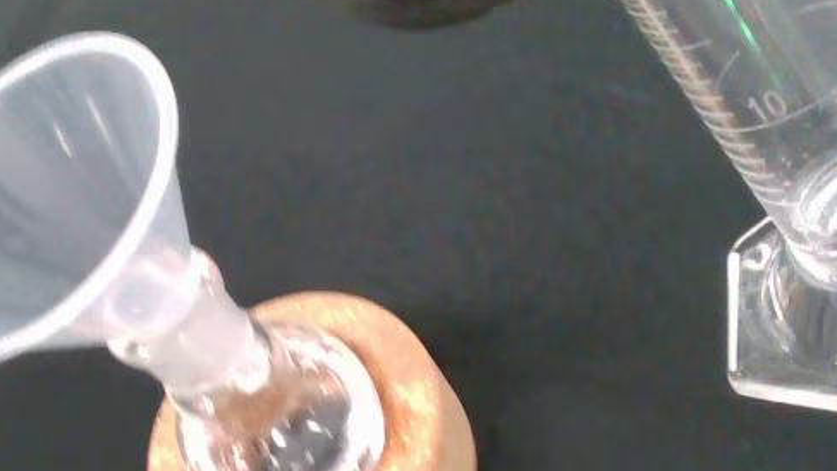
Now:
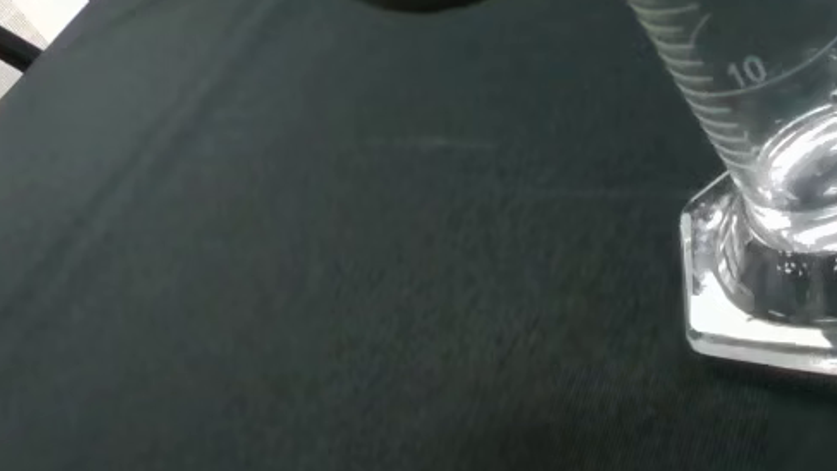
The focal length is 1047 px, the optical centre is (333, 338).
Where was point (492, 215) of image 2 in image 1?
[475, 71]
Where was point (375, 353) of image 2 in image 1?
[391, 168]
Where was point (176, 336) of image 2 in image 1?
[209, 122]
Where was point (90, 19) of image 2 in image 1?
out of view
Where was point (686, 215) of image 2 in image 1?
moved
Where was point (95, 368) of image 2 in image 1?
hidden
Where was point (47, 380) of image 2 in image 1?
hidden
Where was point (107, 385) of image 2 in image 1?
hidden
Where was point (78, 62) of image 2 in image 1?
out of view
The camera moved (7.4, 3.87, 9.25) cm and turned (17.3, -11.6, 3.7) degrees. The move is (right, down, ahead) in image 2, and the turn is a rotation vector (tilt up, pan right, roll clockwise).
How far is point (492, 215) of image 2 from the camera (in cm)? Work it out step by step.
Same point in image 1: (475, 71)
Lens distortion: small
Without the rotation = (475, 71) rotated by (-17.3, 11.6, -3.7) degrees = (685, 373)
Shift in x = 685 - 492 = 193 px
Pixels from centre = 685 - 333 = 352 px
Depth = (focal length * move right - pixels from centre * move ahead) / shift = (1047 * 7.4 - 352 * 9.25) / 193 = (7747.8 - 3256) / 193 = 4491.8 / 193 = 23.3 cm
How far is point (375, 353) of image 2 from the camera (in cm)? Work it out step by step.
Same point in image 1: (391, 168)
Lens distortion: small
Without the rotation = (391, 168) rotated by (-17.3, 11.6, -3.7) degrees = (609, 477)
Shift in x = 609 - 375 = 234 px
Pixels from centre = 609 - 333 = 276 px
Depth = (focal length * move right - pixels from centre * move ahead) / shift = (1047 * 7.4 - 276 * 9.25) / 234 = (7747.8 - 2553) / 234 = 5194.8 / 234 = 22.2 cm
